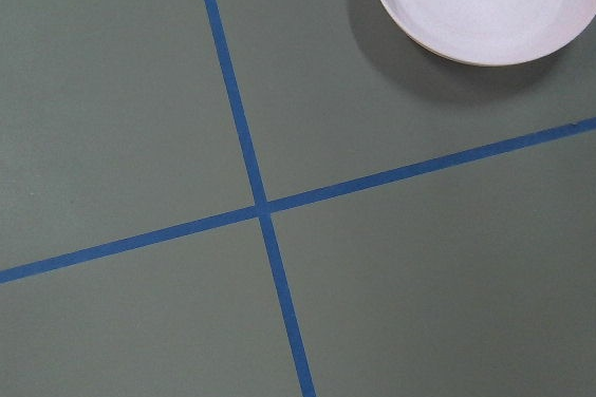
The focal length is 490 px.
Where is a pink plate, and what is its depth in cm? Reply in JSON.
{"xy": [475, 18], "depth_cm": 41.4}
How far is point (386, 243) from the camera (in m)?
0.395
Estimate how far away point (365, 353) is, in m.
0.384
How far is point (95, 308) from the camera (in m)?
0.393
